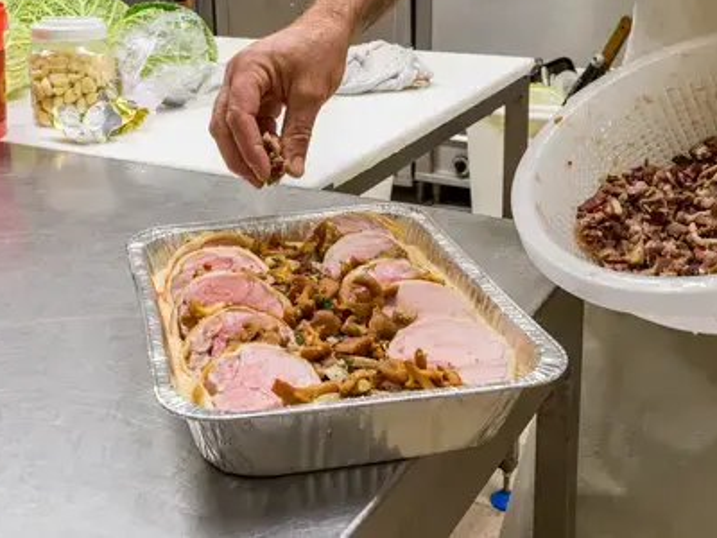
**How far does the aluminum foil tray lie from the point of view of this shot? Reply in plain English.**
The camera sees the aluminum foil tray at a depth of 4.0 ft.

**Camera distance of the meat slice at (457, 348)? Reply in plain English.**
Relative to the camera, the meat slice at (457, 348) sits at a depth of 4.3 ft.

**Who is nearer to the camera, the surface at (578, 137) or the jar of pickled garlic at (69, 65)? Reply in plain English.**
When the surface at (578, 137) and the jar of pickled garlic at (69, 65) are compared by distance to the camera, the closer is the surface at (578, 137).

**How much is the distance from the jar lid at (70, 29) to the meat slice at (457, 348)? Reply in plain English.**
The distance from the jar lid at (70, 29) to the meat slice at (457, 348) is 2.7 ft.

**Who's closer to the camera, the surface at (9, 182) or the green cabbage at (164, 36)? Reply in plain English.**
Checking the surface at (9, 182) against the green cabbage at (164, 36), the one with less depth is the surface at (9, 182).

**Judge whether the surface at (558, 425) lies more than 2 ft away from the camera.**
Yes.

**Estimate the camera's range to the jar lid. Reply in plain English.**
Judging by eye, the jar lid is 6.3 ft from the camera.

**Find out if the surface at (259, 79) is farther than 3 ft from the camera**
Yes.

